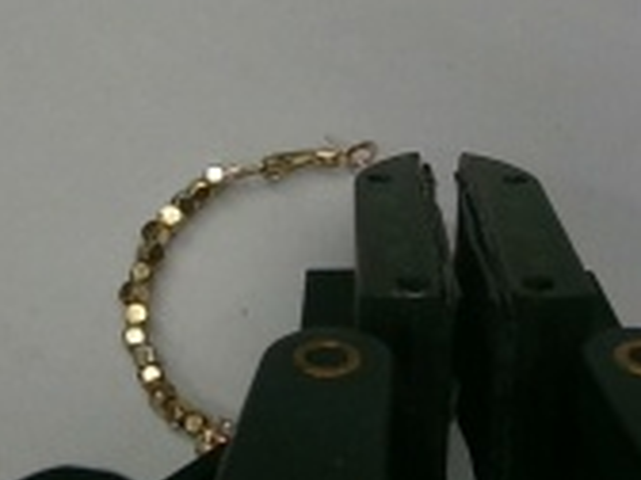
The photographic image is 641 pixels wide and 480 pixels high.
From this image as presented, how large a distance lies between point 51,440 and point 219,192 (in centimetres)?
3.9

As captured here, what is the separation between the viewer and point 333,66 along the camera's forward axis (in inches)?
4.98

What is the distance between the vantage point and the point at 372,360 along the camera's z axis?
71 millimetres

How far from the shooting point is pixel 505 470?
3.06 inches

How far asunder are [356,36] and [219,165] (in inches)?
1.19

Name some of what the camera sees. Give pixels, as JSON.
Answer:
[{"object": "gold bead bracelet", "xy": [143, 287]}]

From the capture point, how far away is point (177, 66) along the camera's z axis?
128 millimetres

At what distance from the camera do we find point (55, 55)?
13.0 cm

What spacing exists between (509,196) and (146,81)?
64 millimetres

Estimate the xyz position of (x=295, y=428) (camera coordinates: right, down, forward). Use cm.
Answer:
(-0.2, 1.4, 6.4)

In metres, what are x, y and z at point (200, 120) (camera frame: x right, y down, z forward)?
(-0.018, -0.018, 0.124)

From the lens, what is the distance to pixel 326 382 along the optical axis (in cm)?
6.9

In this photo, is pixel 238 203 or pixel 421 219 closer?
pixel 421 219

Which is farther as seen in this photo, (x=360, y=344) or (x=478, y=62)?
(x=478, y=62)

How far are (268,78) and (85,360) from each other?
0.160ft

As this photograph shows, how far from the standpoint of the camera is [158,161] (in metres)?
0.122

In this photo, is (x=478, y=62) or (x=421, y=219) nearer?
(x=421, y=219)

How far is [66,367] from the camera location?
0.112 metres
